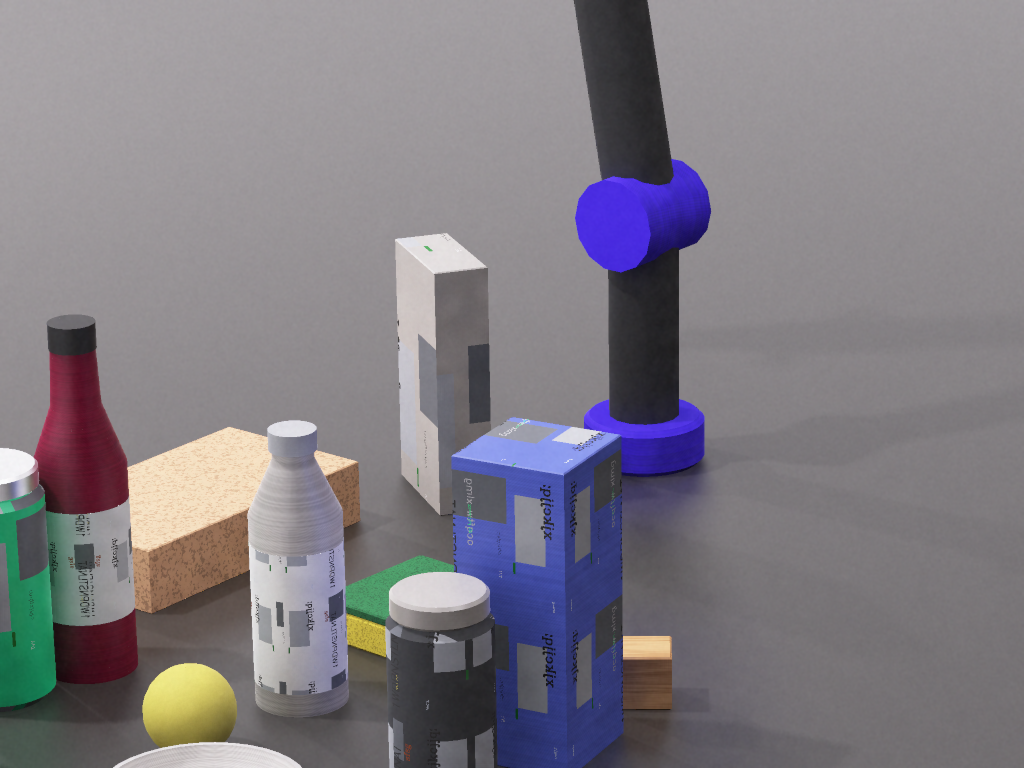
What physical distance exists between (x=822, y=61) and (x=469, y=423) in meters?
1.353

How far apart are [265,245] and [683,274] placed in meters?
0.379

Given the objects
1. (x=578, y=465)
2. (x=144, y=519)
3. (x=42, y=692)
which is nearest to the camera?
(x=578, y=465)

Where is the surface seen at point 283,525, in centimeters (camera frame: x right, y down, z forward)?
(-13.8, 8.6, 217.4)

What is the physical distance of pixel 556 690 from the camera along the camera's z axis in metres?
2.105

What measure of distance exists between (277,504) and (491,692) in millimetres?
201

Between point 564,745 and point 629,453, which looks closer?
point 564,745

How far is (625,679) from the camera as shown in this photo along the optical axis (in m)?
2.209

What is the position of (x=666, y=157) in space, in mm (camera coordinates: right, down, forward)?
(110, -162, 2560)

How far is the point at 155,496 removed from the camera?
2.454 meters

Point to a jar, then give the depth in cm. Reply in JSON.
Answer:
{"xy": [441, 673], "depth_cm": 204.0}

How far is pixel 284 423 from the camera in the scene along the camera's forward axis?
7.193ft

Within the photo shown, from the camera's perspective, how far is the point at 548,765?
83.63 inches

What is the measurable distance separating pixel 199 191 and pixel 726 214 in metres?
0.495

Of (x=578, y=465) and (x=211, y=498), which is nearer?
(x=578, y=465)

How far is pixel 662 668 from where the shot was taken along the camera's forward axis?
220.5 centimetres

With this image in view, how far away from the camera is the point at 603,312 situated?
2.973 m

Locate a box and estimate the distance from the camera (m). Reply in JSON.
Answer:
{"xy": [440, 359], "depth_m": 2.498}

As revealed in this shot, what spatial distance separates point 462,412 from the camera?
99.07 inches
